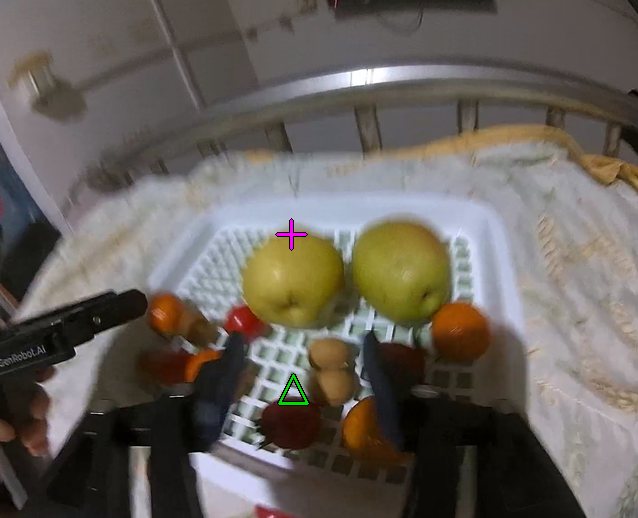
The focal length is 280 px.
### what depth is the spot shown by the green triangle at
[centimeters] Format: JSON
{"estimate_cm": 16.9}

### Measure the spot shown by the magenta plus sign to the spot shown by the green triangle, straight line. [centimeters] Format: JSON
{"estimate_cm": 10.1}

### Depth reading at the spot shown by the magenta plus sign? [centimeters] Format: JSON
{"estimate_cm": 17.3}

